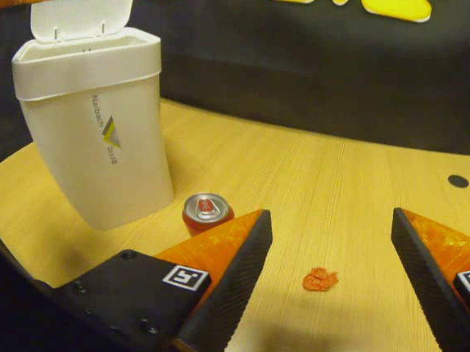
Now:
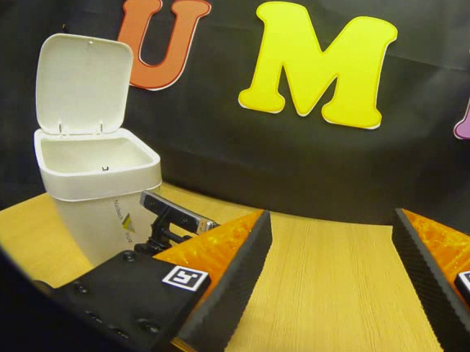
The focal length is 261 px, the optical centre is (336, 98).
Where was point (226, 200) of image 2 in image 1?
[250, 118]
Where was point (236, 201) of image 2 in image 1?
[261, 120]
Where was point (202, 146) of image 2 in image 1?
[224, 52]
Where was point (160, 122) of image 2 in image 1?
[177, 29]
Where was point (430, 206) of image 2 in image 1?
out of view
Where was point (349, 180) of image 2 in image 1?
[393, 88]
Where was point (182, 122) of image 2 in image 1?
[201, 28]
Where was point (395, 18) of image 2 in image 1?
out of view
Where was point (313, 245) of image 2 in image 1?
[348, 166]
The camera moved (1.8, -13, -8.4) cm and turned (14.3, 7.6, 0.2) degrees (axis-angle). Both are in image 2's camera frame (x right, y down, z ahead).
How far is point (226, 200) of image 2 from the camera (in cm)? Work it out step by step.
Same point in image 1: (250, 118)
Lens distortion: too large to triangulate
Depth by eye ≈ 68.0 cm
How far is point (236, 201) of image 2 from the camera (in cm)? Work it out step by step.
Same point in image 1: (261, 120)
Lens distortion: too large to triangulate
Depth by eye ≈ 68.3 cm
